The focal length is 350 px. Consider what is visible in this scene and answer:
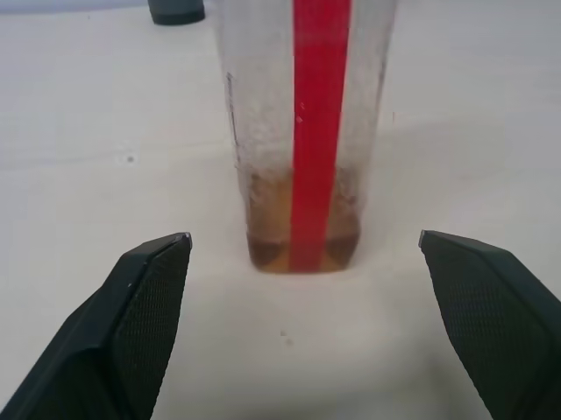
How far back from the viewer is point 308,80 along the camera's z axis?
9.3cm

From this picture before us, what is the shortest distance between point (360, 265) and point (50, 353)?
108 millimetres

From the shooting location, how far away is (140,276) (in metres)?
0.070

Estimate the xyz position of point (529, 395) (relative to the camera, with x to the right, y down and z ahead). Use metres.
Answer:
(0.044, 0.032, 0.061)

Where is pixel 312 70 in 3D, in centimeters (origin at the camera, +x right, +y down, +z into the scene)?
(0.8, -3.8, 9.1)

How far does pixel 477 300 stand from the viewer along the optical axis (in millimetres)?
75

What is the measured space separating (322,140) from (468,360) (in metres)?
0.068

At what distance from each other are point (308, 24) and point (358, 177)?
0.172ft

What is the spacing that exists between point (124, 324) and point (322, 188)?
73 mm

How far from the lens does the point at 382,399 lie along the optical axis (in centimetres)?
10.1

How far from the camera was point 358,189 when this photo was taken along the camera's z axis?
0.407 ft

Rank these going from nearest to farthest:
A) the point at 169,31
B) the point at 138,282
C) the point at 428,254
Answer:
the point at 138,282, the point at 428,254, the point at 169,31

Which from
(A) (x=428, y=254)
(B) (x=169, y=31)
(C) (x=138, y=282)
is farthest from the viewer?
(B) (x=169, y=31)

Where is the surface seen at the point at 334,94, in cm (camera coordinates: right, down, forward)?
(1.4, -3.3, 9.5)

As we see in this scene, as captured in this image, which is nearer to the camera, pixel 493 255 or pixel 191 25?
pixel 493 255

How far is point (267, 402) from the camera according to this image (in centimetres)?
10.3

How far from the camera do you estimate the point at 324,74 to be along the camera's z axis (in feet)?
0.302

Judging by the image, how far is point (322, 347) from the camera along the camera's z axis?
116 millimetres

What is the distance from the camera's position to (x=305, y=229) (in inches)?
4.97

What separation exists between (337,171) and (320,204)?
14 millimetres

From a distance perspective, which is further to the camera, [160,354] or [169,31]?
[169,31]
